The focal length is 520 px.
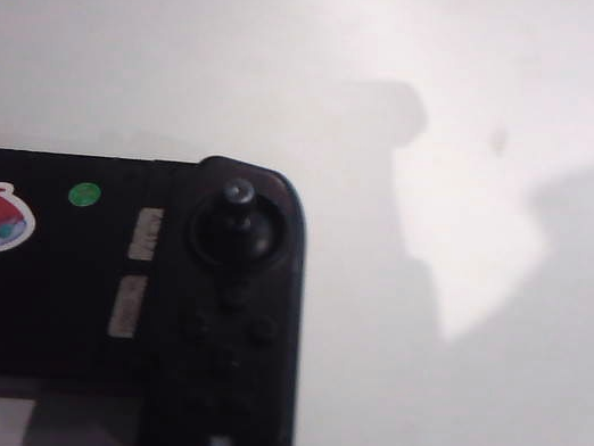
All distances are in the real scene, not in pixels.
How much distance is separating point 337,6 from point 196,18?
0.240 feet

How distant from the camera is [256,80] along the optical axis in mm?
245

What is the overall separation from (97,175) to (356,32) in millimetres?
154

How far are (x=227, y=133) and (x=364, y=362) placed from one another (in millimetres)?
114

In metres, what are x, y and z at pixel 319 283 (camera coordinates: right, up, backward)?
(0.008, -0.023, -0.194)

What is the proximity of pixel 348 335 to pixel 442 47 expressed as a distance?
16.0 centimetres

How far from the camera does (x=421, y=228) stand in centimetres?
20.9

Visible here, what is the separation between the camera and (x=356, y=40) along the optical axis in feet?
0.860

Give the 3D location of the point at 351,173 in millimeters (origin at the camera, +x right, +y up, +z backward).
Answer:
(23, 21, -221)

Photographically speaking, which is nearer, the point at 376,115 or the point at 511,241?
the point at 511,241

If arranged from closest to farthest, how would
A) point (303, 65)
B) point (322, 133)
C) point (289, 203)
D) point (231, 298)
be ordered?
1. point (231, 298)
2. point (289, 203)
3. point (322, 133)
4. point (303, 65)

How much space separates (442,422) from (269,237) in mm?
85

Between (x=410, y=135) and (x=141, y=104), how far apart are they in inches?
4.76

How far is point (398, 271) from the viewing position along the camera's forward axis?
7.82 inches

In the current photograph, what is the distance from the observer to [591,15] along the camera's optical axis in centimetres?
28.2

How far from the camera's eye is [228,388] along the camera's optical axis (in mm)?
133

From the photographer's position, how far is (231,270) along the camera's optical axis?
0.490 ft

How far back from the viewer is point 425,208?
214 mm

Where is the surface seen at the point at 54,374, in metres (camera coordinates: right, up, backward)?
(-0.067, -0.042, -0.142)

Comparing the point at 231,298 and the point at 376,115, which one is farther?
the point at 376,115

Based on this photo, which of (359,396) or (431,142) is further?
(431,142)

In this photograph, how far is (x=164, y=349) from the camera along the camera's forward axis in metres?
0.138

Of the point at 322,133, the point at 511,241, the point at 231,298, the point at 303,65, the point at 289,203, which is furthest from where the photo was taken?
the point at 303,65
